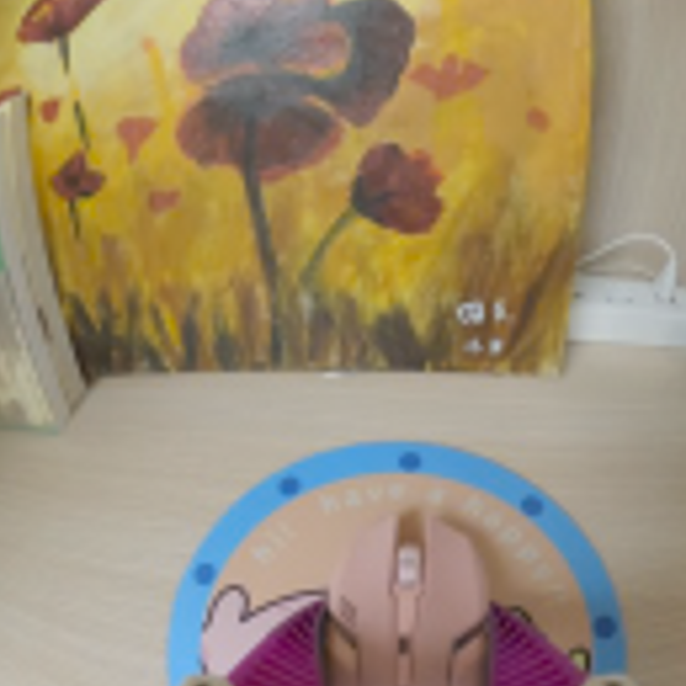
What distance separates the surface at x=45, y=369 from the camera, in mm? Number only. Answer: 277
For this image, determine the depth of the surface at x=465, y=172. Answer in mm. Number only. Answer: 215
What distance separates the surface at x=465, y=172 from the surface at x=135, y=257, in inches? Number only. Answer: 7.7
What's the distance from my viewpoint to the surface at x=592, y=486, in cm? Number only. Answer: 21.5
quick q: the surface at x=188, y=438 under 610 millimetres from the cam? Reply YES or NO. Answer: YES.
